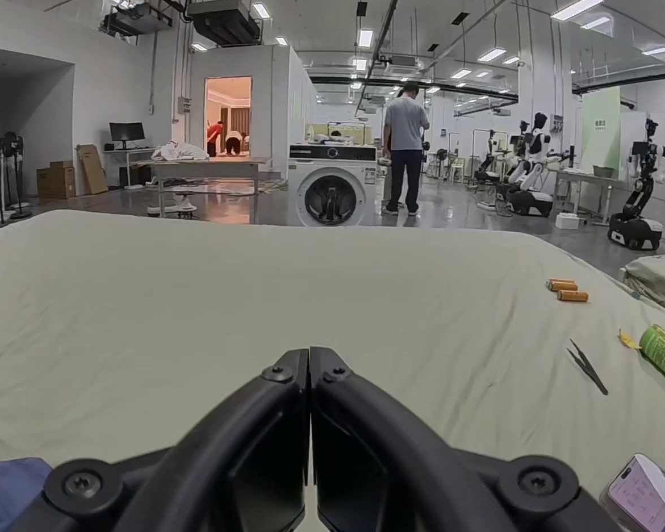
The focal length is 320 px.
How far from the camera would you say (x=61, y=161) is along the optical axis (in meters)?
4.04

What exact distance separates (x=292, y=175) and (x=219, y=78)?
575.7 cm

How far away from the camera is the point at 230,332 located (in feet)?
1.54

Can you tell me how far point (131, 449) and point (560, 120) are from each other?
7.83 meters

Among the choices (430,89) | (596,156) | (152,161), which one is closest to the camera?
(152,161)

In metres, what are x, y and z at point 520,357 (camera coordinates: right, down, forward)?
(0.271, 0.142, 0.413)

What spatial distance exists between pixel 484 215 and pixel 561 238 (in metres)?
1.27

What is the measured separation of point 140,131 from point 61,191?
1999 millimetres

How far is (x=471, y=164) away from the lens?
7.32 metres

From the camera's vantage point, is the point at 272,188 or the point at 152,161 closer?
the point at 152,161

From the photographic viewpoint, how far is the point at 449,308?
0.56 meters

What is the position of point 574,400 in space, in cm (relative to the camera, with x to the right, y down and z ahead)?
(30.3, 18.3, 31.7)

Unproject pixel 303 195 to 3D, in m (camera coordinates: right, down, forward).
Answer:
(-0.192, -0.466, 2.100)

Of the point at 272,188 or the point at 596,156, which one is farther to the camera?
the point at 272,188

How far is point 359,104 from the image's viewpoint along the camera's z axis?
721.7cm

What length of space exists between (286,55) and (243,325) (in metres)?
7.06

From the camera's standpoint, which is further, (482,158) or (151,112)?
(482,158)

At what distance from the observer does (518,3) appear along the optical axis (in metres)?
4.69

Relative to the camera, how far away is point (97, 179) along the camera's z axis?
452.4 centimetres

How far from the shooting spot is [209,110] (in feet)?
21.46

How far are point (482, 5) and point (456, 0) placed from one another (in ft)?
2.58

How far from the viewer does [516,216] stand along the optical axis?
4273mm

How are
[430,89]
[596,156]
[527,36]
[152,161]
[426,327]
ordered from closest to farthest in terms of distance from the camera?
[426,327] → [152,161] → [596,156] → [527,36] → [430,89]
